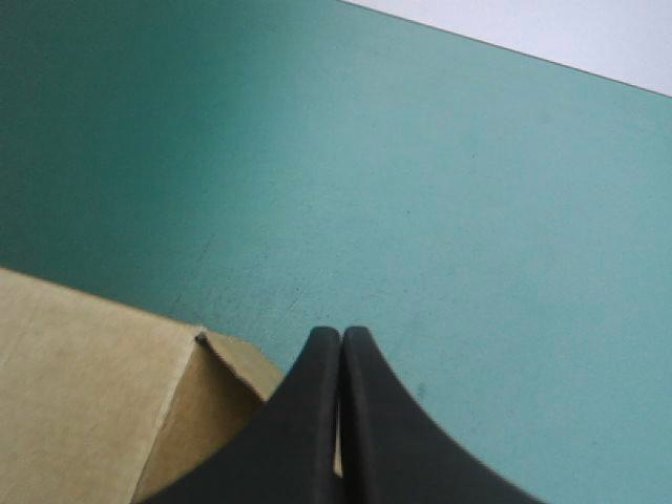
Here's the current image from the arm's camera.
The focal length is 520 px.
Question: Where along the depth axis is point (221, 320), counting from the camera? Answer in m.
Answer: 0.379m

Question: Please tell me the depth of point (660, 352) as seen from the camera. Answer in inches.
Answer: 16.4in

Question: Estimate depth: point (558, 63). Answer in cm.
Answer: 51.9cm

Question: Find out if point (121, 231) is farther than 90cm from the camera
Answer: no

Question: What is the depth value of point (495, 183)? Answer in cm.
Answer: 45.5cm

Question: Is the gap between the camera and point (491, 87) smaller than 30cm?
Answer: no

